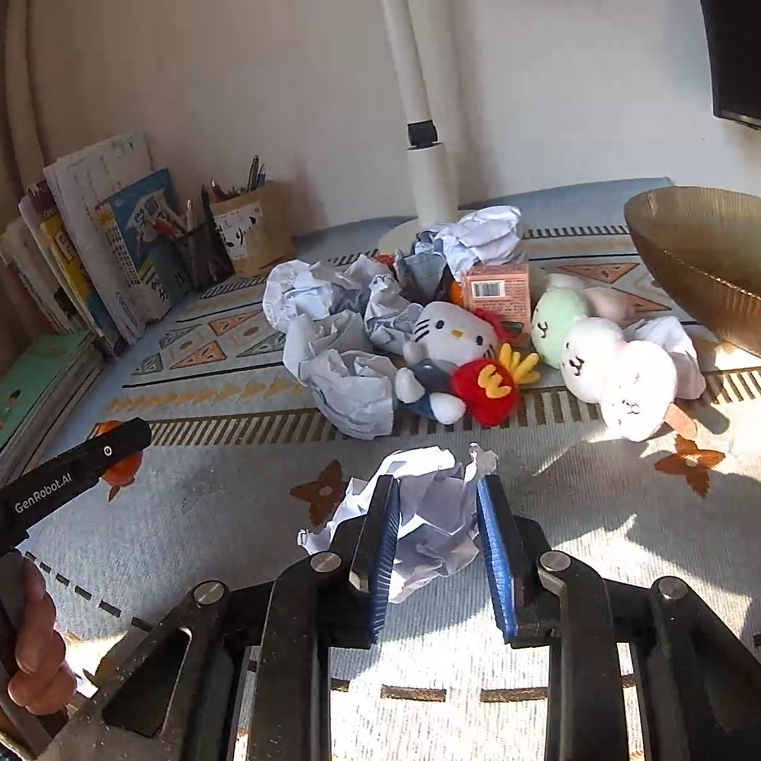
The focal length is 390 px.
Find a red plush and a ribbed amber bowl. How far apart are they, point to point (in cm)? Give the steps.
Red plush: at (486, 411), depth: about 20.7 cm
Ribbed amber bowl: at (701, 245), depth: about 28.3 cm
Difference in the image plane: about 26.4 cm
Depth difference = 28.3 - 20.7 = 7.6 cm
Straight-line distance = sqrt(difference in the image plane^2 + depth difference^2) = sqrt(26.4^2 + 7.6^2) = 27.5 cm
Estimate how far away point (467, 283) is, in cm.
23.4
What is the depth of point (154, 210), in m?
0.42
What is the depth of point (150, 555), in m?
0.18
